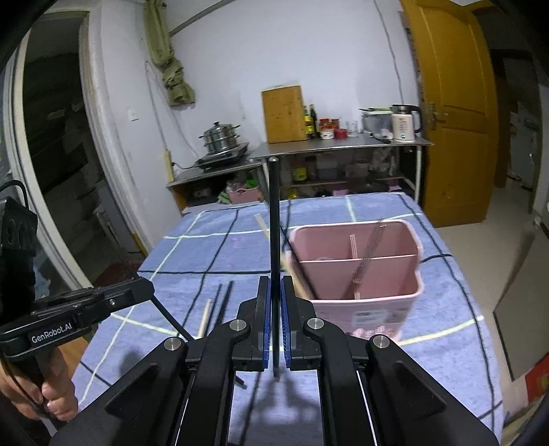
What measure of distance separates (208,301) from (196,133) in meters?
1.69

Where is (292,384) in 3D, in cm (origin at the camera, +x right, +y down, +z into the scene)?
(2.5, 19.5, 21.5)

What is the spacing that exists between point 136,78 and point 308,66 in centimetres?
126.0

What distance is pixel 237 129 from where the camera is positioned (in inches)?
61.87

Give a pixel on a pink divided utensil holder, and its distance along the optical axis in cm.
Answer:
(357, 274), 22.1 cm

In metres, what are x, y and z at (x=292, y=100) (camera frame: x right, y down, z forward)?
(0.144, -0.954, 1.334)

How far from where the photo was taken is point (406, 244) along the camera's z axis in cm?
22.0

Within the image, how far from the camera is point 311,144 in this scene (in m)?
1.26

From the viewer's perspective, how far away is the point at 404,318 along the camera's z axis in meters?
0.19

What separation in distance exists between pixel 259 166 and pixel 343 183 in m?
0.65

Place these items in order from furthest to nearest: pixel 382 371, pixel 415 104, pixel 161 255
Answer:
1. pixel 415 104
2. pixel 161 255
3. pixel 382 371

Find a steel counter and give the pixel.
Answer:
(343, 144)

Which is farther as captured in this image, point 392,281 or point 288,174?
point 288,174

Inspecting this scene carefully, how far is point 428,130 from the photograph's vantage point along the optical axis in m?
0.98

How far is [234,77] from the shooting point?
132.4 centimetres

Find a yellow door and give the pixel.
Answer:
[453, 113]

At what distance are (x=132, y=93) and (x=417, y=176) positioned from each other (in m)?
1.98

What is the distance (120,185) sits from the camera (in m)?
1.07

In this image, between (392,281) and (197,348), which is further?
(392,281)

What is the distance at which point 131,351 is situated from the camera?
0.929 ft

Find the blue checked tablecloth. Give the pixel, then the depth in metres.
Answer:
[213, 250], 0.509 metres
